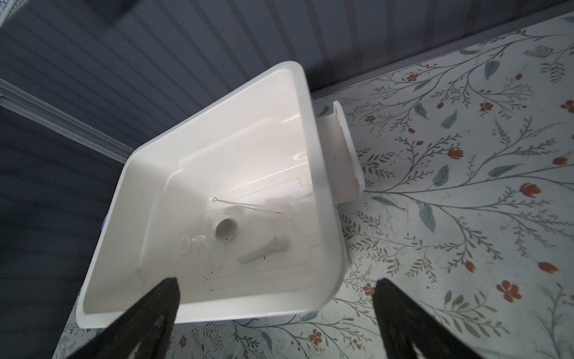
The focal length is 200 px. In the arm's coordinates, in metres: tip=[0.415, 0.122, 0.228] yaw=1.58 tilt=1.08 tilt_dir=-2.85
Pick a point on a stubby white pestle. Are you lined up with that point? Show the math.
Stubby white pestle: at (264, 248)
Spot straight below the gripper: (306, 293)
Offset right in the image ≈ -0.132 m
Offset up in the image ≈ 0.073 m
Image right, in the arm's axes = (cos(yaw), sin(yaw)) = (cos(1.58), sin(1.58)) = (-0.009, 1.000)
Image up, in the arm's axes = (-sin(yaw), cos(yaw)) = (-1.000, -0.009)
Move = offset right × image right + offset up × image up = -0.132 × (-0.009, 1.000) + 0.073 × (-1.000, -0.009) = (-0.072, -0.133) m
Goal = tip + move = (0.415, 0.122) + (-0.072, -0.133) = (0.343, -0.011) m
Length of the move = √((-0.072)² + (-0.133)²) = 0.151 m
Lined up (within 0.02 m)? 0.151 ≥ 0.02, so no
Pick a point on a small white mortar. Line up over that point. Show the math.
Small white mortar: at (225, 229)
Spot straight below the gripper: (306, 293)
Offset right in the image ≈ -0.199 m
Offset up in the image ≈ 0.108 m
Image right, in the arm's axes = (cos(yaw), sin(yaw)) = (cos(1.58), sin(1.58)) = (-0.009, 1.000)
Image up, in the arm's axes = (-sin(yaw), cos(yaw)) = (-1.000, -0.009)
Move = offset right × image right + offset up × image up = -0.199 × (-0.009, 1.000) + 0.108 × (-1.000, -0.009) = (-0.106, -0.200) m
Goal = tip + move = (0.415, 0.122) + (-0.106, -0.200) = (0.309, -0.078) m
Length of the move = √((-0.106)² + (-0.200)²) = 0.226 m
Lined up to begin with (within 0.02 m)? 0.226 ≥ 0.02, so no
